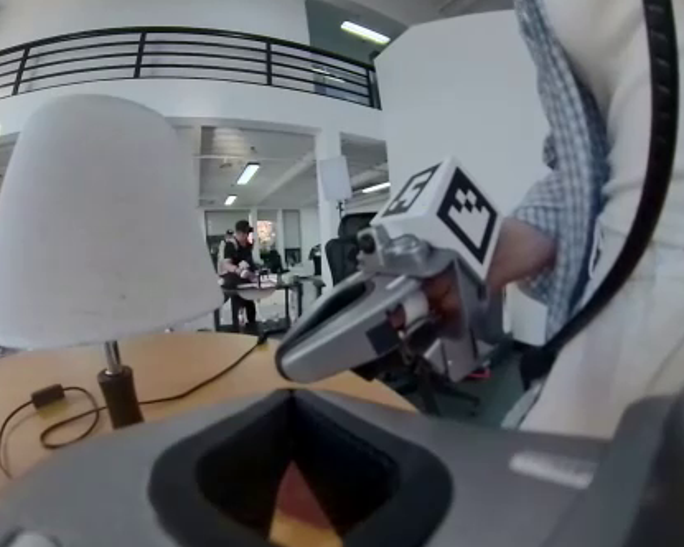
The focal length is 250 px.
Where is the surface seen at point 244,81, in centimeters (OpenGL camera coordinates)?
(-92.9, 207.9, -210.6)

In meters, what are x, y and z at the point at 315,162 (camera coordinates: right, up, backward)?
(-0.366, 1.771, -3.742)

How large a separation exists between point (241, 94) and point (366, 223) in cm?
191.7

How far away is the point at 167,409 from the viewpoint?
0.279m

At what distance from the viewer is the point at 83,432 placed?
177 millimetres

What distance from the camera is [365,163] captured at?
164.17 inches

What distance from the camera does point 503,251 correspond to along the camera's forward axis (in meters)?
0.196

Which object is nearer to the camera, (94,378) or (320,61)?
(94,378)

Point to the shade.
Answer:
(98, 247)

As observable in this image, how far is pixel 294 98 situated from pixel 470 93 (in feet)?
5.647

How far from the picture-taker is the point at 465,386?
1490 mm

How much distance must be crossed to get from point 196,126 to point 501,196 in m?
2.880

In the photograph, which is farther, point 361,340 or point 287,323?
point 287,323

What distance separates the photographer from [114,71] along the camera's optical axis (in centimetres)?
138.4

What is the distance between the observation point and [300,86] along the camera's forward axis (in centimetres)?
247.2

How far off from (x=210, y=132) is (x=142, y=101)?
1.050 m

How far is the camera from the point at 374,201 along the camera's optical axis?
17.603 ft

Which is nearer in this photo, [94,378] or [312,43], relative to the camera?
[94,378]
